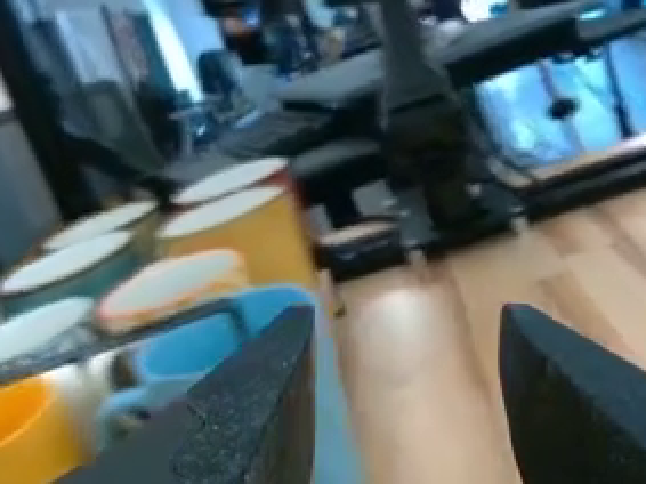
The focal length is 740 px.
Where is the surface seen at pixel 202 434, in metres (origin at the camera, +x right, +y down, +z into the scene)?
(-0.011, 0.017, 0.068)

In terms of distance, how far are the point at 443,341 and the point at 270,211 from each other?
18.4 centimetres

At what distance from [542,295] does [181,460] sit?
55.3cm

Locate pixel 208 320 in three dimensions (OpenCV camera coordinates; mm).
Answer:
(-56, 39, 373)

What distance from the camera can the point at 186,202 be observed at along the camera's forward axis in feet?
1.849

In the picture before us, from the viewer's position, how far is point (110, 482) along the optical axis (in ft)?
0.197

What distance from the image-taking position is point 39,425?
0.330m

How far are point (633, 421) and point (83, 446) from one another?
0.333 meters

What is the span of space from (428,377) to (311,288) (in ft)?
0.344

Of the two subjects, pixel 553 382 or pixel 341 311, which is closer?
pixel 553 382

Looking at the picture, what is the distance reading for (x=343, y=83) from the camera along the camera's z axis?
1.251m

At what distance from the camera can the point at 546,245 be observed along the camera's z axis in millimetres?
675

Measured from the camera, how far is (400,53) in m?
0.716

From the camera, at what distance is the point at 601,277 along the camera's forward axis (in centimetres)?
57.8

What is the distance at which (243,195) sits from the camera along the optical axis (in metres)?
0.521

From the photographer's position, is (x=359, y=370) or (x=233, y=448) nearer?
(x=233, y=448)

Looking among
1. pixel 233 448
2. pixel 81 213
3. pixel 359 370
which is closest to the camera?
pixel 233 448

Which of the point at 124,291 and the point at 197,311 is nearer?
the point at 197,311

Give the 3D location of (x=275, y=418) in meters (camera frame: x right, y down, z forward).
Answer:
(-0.004, 0.017, 0.072)

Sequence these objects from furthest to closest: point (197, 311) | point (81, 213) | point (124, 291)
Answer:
1. point (81, 213)
2. point (124, 291)
3. point (197, 311)

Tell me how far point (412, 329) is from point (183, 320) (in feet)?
0.896

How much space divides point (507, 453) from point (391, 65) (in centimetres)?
42.3

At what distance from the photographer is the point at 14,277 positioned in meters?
0.512
